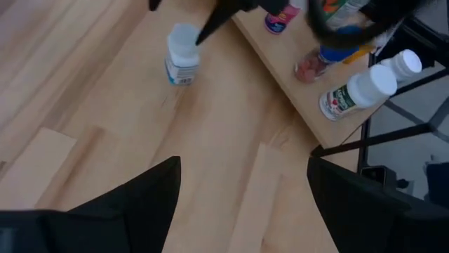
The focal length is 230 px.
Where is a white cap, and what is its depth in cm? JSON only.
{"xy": [376, 81], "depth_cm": 28.6}
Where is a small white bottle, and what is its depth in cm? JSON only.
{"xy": [183, 56], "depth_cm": 28.7}
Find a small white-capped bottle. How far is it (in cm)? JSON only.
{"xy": [404, 64], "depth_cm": 33.2}
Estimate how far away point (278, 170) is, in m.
0.36
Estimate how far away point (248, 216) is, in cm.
32.4
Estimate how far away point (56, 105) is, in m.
0.28
